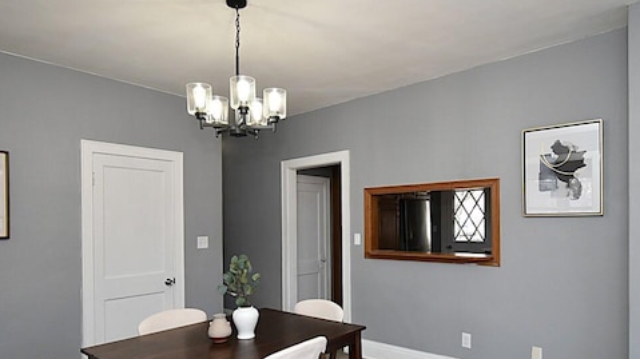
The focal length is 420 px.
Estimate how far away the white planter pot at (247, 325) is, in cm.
226.2
